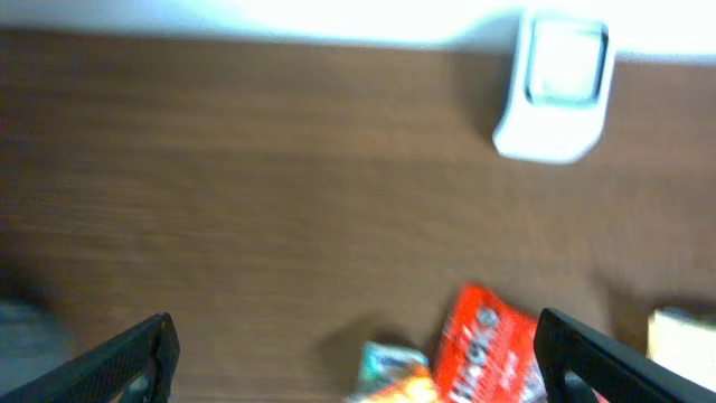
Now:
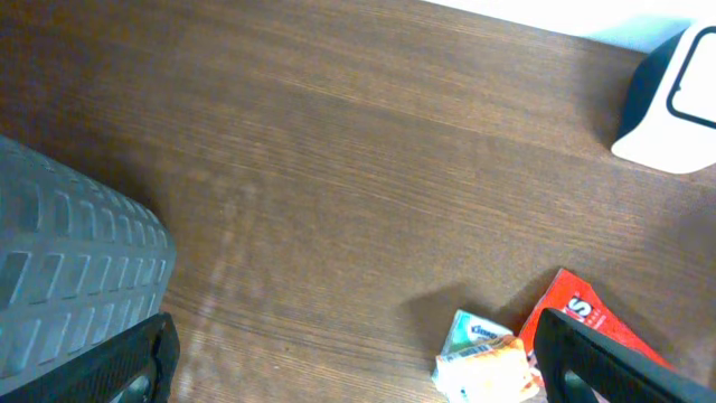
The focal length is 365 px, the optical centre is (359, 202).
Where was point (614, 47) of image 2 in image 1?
[484, 49]
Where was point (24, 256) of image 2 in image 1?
out of view
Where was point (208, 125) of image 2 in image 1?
[88, 200]
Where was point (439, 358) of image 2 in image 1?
[346, 401]
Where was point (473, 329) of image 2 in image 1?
[383, 362]
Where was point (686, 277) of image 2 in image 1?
[592, 261]
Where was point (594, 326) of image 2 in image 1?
[505, 333]
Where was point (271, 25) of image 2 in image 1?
[143, 87]
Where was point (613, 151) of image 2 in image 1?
[499, 150]
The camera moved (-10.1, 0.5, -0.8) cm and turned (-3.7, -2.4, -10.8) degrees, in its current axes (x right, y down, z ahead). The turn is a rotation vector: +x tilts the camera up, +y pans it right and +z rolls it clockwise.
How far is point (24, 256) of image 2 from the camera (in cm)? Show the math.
In image 1: out of view, so can't triangulate
Depth ≈ 17.7 cm
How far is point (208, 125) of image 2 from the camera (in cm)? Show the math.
In image 1: (88, 200)
Lens distortion: small
Corrected for the turn = (88, 200) rotated by (3.7, 2.4, 10.8) degrees = (116, 129)
Disparity in x = 116 − 208 = -92 px
Pixels from centre = 116 − 359 = -243 px
Depth = (focal length × move right − pixels from centre × move ahead) ÷ disparity = (365 × (-10.1) − (-243) × (-0.8)) ÷ (-92) = (-3686.5 − 194.4) ÷ (-92) = -3880.9 ÷ (-92) = 42.2 cm
